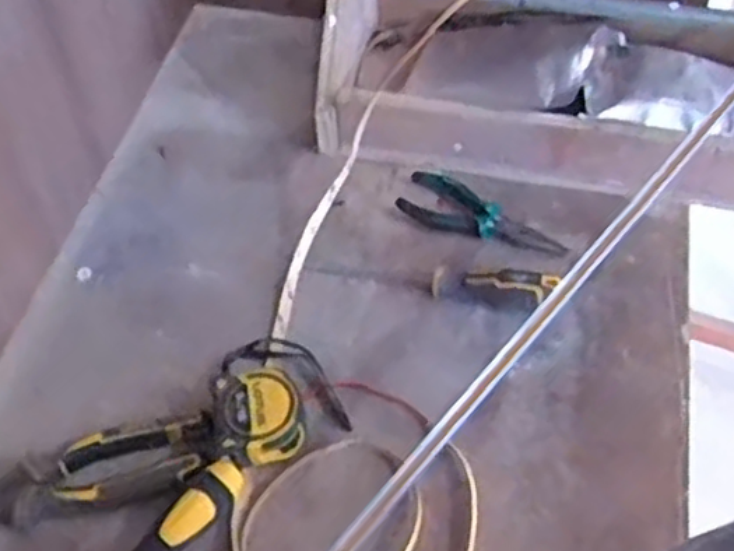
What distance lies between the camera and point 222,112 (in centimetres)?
90.7

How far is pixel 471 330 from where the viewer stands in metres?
0.72

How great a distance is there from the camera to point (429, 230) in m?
0.79

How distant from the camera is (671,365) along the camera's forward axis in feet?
2.31

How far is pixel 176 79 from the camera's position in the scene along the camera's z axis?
0.93 m

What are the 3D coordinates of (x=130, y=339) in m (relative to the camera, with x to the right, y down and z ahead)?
(-0.192, 0.052, 0.739)

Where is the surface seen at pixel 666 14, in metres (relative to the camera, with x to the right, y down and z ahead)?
(0.263, -0.229, 0.781)

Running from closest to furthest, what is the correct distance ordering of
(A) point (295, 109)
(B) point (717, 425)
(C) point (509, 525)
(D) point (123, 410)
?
(C) point (509, 525) < (D) point (123, 410) < (A) point (295, 109) < (B) point (717, 425)

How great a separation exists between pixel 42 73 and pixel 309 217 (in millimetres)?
246

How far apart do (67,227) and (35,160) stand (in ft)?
0.26

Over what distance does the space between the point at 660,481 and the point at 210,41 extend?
2.053 ft

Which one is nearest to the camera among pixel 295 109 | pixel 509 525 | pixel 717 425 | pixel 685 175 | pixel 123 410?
pixel 509 525

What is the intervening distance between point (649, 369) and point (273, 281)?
1.035ft

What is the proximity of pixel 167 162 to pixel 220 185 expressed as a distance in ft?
0.20

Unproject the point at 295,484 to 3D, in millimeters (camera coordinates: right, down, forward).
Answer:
(-51, 150, 651)

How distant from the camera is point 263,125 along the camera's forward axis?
0.90 metres

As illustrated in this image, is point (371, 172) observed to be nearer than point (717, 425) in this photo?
Yes

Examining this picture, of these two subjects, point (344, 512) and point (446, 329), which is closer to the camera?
point (344, 512)

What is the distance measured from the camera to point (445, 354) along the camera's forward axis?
71.5 cm

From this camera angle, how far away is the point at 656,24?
0.80m

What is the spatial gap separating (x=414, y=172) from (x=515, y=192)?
0.10m

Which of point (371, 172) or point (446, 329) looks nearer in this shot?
point (446, 329)

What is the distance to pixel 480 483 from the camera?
0.64m
